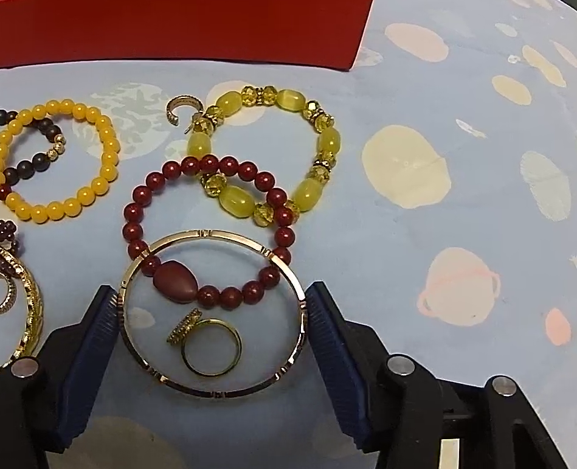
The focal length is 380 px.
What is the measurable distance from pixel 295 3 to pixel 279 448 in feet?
0.604

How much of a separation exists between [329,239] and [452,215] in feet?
0.209

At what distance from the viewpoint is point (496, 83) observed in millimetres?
224

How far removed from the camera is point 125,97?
16.5cm

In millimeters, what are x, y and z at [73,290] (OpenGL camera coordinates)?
(-77, -22, -121)

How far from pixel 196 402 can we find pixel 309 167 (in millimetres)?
106

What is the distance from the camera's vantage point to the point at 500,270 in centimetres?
15.5

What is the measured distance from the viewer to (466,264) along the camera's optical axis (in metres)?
0.153

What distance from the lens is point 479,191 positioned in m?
0.174

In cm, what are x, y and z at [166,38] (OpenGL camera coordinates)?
(-5.9, 10.1, -16.8)

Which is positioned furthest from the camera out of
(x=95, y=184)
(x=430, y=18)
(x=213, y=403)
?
(x=430, y=18)

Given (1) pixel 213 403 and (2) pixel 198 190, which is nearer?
(1) pixel 213 403

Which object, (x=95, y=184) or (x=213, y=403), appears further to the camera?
(x=95, y=184)

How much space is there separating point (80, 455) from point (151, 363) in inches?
1.67

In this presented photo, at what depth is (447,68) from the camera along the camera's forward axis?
8.61 inches

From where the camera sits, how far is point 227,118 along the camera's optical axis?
169 mm

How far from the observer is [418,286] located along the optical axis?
145mm

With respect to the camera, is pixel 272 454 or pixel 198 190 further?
pixel 198 190

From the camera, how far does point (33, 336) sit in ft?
0.347

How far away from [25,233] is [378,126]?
170 mm

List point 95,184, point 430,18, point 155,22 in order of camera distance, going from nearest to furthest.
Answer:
point 95,184 < point 155,22 < point 430,18

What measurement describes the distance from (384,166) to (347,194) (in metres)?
0.026

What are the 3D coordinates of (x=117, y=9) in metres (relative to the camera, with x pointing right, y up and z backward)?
(-0.080, 0.110, -0.146)
